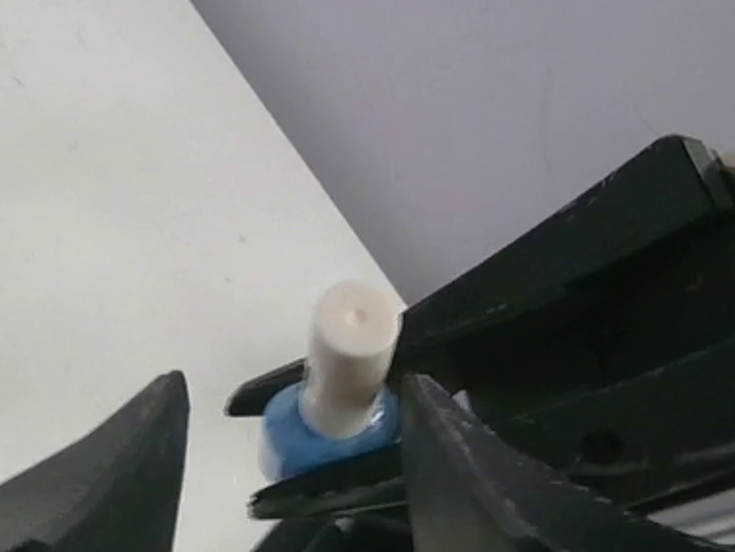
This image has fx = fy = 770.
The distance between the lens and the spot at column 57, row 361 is 513 millimeters.
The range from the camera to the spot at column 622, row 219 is 177 millimeters.
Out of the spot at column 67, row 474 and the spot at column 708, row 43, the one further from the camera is the spot at column 708, row 43.
